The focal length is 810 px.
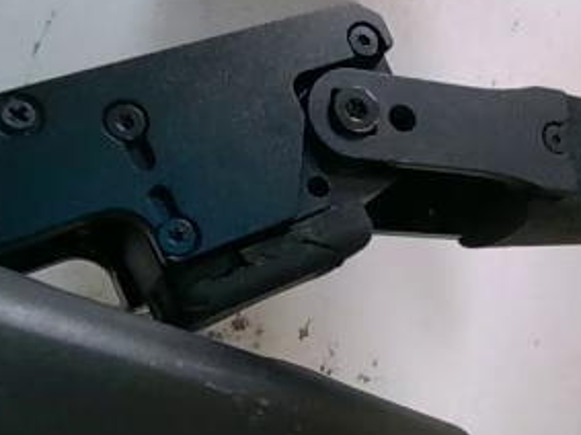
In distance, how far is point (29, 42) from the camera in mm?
175

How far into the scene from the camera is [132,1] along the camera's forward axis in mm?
193

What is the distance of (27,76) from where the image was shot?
0.577 feet

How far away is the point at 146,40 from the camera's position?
19.7cm

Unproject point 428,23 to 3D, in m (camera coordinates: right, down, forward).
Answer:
(0.050, -0.070, 0.290)

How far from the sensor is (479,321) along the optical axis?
1.145 feet

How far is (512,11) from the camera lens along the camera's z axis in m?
0.340

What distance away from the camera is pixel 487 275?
351 mm

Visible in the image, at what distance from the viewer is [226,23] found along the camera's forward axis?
21.5 cm

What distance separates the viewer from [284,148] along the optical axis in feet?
0.275
